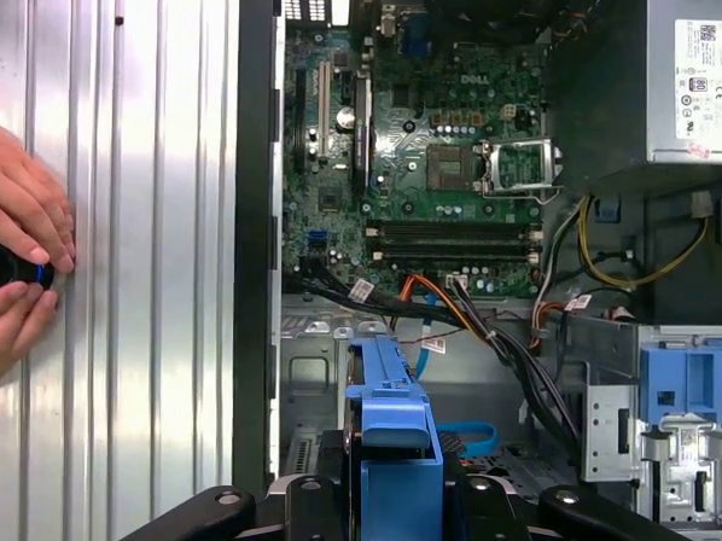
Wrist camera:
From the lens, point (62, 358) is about 44.1 centimeters away.
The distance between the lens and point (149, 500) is 44.4 centimeters.
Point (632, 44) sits 32.4 centimeters from the camera.
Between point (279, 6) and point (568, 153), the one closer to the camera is point (279, 6).
